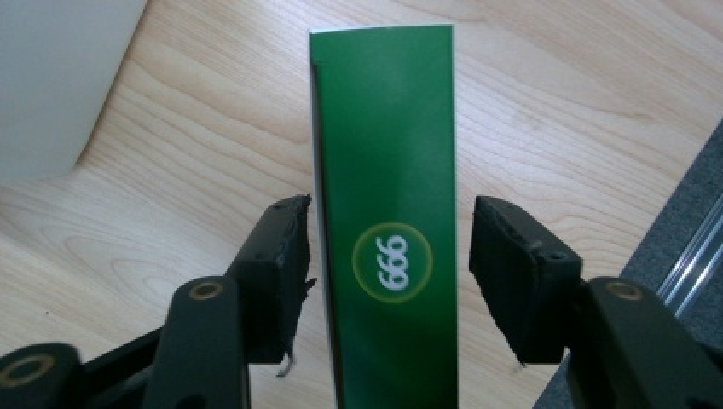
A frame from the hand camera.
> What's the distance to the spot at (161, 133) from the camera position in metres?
0.209
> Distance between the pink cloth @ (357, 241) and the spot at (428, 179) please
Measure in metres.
no pink cloth in view
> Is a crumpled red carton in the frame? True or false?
false
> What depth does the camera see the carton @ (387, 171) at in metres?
0.080
